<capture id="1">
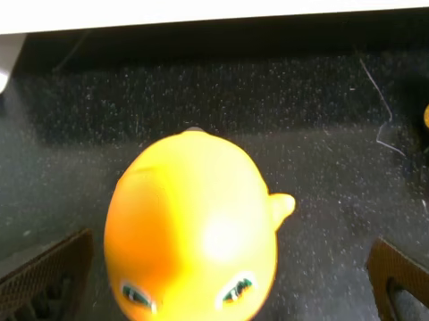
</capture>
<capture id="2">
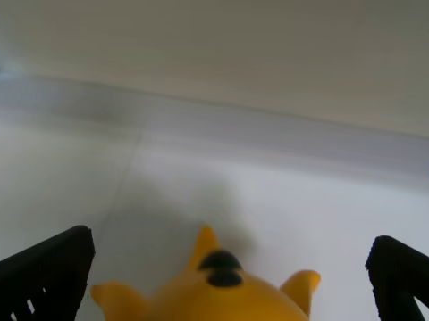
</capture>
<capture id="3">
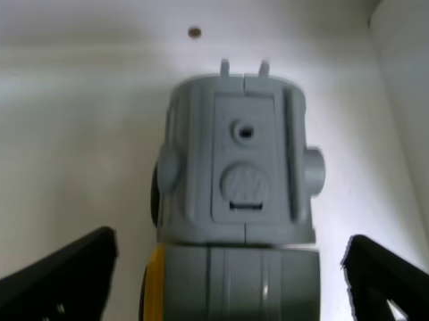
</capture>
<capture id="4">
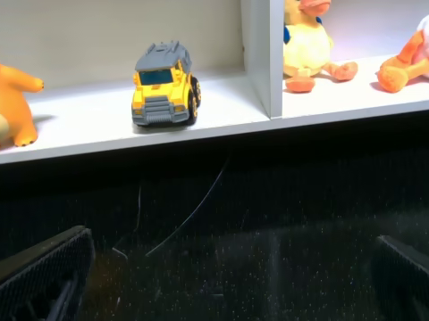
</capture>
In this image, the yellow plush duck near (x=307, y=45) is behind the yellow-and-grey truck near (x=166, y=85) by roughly 4.7 centimetres.
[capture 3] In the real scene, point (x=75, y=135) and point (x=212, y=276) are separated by 10.5 centimetres, point to point.
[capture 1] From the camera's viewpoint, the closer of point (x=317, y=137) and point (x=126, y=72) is point (x=317, y=137).
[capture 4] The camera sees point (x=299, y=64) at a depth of 34.6 centimetres.
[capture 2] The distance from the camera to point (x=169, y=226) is 20.3 centimetres.
